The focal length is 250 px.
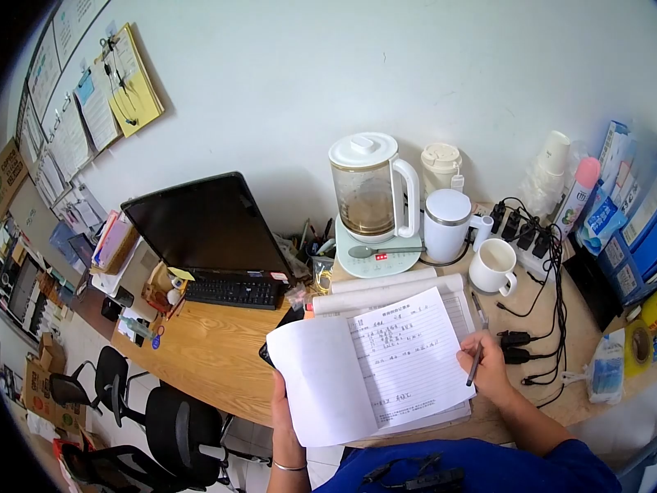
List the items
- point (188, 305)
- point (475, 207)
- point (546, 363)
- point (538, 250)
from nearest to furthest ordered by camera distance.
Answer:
point (546, 363), point (538, 250), point (475, 207), point (188, 305)

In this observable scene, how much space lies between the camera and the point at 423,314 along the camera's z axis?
0.40 metres

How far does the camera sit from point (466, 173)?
51.3 centimetres

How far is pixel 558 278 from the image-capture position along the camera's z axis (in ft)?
1.15

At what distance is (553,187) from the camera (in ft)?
1.13

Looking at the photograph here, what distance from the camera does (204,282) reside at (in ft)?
2.82

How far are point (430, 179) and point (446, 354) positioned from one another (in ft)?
1.13

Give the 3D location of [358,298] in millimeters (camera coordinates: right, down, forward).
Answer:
(55, 98, 463)

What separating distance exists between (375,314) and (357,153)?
28.8cm

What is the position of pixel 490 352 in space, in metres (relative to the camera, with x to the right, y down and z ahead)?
(0.236, 0.160, 0.294)

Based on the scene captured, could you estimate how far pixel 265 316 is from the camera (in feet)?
2.45

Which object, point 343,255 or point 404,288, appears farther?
point 343,255

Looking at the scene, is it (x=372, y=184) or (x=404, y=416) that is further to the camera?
(x=372, y=184)

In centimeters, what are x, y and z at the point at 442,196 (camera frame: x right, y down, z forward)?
(20.8, -9.3, 42.3)

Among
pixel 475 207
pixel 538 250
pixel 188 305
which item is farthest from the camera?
pixel 188 305

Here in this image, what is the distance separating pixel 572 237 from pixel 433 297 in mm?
444

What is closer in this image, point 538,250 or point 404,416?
point 404,416

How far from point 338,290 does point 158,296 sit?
0.80m

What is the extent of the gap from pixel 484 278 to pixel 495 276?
2.3 cm

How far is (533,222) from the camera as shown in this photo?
37.6 cm

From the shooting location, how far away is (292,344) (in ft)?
1.22

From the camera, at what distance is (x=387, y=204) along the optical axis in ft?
1.67

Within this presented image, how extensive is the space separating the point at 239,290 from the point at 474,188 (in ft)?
2.51
